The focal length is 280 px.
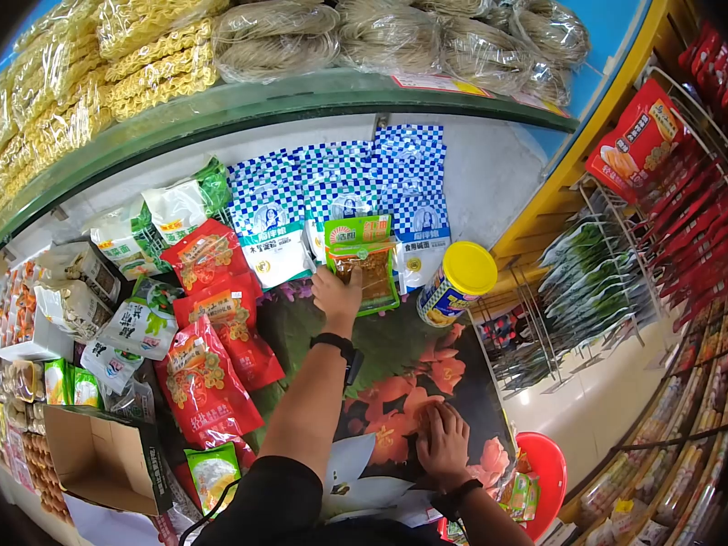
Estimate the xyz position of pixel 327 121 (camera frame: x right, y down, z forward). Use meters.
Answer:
(-0.078, -0.319, 0.524)

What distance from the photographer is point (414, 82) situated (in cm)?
18.8

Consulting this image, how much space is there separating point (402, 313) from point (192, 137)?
0.533 meters

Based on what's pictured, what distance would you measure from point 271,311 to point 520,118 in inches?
22.29

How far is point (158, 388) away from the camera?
17.22 inches

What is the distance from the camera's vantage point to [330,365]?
410 mm

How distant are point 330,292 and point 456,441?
1.270ft

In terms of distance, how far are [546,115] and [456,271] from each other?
0.933ft

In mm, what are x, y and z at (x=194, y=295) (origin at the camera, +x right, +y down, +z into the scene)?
(-365, 49, 524)

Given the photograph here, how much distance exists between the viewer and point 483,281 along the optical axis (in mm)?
447

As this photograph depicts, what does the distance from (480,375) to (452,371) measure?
0.229ft

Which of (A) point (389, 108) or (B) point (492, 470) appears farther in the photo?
(B) point (492, 470)

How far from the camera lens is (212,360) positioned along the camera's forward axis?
45.9 cm

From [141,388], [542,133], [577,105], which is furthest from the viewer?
[141,388]

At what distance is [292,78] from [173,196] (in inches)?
17.05

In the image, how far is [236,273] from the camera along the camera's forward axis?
21.74 inches

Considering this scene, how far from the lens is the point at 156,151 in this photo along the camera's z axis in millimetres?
154

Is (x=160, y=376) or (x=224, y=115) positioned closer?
(x=224, y=115)

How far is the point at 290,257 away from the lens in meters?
0.578

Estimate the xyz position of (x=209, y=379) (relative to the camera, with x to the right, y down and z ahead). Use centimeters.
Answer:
(-28.9, 19.7, 43.8)

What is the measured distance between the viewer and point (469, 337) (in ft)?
1.958

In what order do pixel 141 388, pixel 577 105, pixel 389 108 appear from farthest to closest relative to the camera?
pixel 141 388 > pixel 577 105 > pixel 389 108

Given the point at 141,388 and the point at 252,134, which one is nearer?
the point at 141,388
